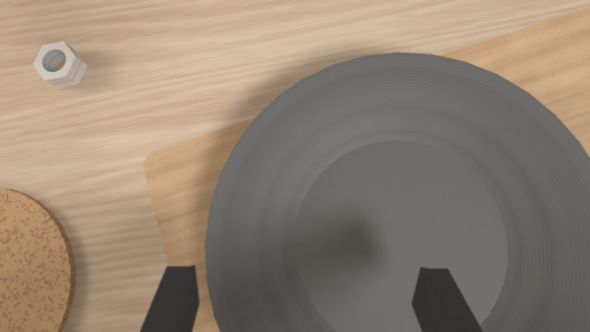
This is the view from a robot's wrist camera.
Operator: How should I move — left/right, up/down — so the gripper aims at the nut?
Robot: Left: 129mm, then up: 61mm.
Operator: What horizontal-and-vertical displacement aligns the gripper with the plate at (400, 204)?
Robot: Right: 45mm, then up: 6mm.
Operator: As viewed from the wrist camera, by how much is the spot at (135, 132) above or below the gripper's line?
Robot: Up: 30mm.
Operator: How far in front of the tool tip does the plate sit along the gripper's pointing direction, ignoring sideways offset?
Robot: Around 43mm.
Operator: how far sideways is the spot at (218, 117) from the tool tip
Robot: Left: 42mm.
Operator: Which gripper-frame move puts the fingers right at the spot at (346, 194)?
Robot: Right: 20mm, then up: 9mm, then forward: 47mm.
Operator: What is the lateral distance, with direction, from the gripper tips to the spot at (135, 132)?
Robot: Left: 84mm.
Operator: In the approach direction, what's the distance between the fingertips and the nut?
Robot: Around 99mm.
